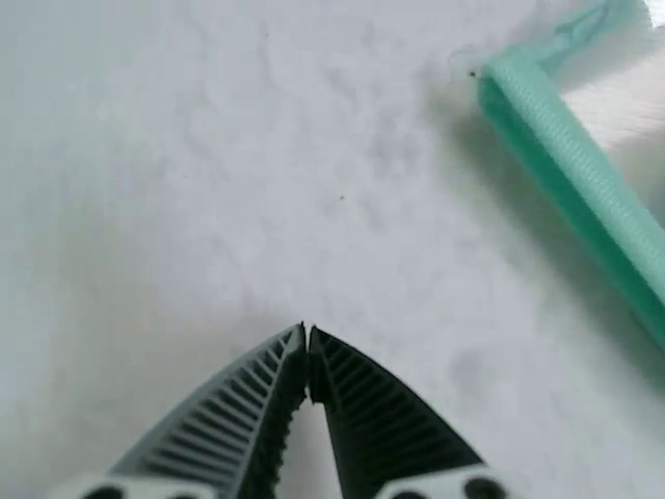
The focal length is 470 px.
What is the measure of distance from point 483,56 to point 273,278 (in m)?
0.116

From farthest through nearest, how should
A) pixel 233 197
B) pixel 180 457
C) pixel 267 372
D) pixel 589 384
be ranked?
pixel 233 197 > pixel 589 384 > pixel 267 372 > pixel 180 457

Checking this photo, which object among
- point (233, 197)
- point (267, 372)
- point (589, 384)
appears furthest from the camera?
point (233, 197)

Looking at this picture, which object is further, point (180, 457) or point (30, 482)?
point (30, 482)

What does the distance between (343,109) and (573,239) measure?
0.097 m

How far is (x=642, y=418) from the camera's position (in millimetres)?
151

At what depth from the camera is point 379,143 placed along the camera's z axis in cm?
18.0

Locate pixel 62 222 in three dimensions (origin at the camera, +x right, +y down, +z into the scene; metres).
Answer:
(-0.113, -0.011, 0.196)

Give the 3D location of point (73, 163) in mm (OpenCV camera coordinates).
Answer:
(-110, -36, 199)

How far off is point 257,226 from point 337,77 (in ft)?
0.220

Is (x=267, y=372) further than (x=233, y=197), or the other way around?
(x=233, y=197)

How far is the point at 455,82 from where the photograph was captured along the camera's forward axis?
179 millimetres

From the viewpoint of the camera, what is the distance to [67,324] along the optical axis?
0.188 meters

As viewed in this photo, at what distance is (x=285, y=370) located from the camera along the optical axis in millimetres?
113

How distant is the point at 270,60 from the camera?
0.631 feet

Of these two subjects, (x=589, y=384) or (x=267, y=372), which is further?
(x=589, y=384)

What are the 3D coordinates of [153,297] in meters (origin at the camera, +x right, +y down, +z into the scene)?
(-0.071, 0.019, 0.184)

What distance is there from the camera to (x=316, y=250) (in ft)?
0.581

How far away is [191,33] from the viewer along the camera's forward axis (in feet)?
0.655

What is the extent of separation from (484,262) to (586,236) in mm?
33

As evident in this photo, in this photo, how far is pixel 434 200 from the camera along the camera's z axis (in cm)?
17.4

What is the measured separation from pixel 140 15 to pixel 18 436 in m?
0.179

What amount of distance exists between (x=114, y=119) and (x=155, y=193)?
0.039 metres
